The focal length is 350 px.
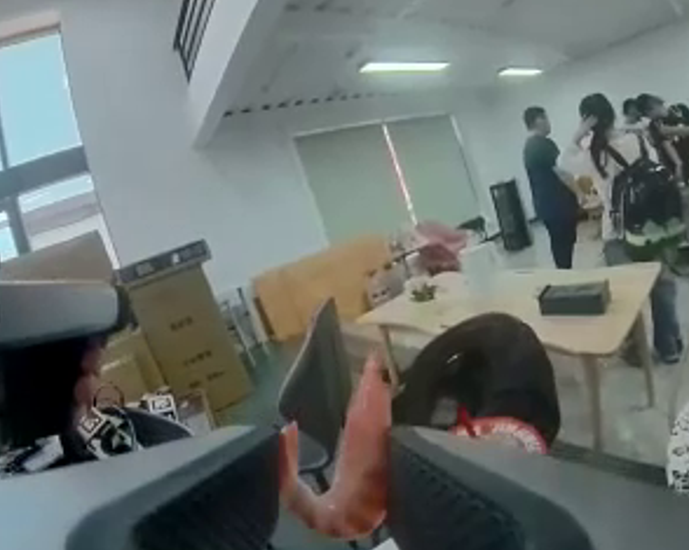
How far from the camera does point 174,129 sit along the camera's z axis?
3.39m

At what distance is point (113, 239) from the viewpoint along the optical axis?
314.8cm

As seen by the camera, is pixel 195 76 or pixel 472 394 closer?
pixel 472 394

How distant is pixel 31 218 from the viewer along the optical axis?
2.87 meters

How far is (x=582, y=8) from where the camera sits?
2748mm

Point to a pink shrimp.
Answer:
[348, 466]

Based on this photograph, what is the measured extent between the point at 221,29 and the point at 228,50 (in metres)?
0.19

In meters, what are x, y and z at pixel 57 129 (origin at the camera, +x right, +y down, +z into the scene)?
(-3.062, -1.514, 2.916)

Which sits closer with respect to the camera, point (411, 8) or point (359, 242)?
point (411, 8)

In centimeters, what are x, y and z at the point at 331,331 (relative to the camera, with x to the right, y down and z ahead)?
(-3.7, 16.2, 100.1)

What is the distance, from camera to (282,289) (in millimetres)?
3900

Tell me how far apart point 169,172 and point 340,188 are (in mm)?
2121

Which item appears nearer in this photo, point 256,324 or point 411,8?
point 411,8

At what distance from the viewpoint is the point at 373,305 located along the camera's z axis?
431.3 centimetres

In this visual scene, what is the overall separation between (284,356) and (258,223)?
62.09 inches

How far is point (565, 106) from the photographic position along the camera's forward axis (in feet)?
13.71

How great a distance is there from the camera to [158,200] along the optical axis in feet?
11.02

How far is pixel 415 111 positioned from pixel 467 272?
4353 mm
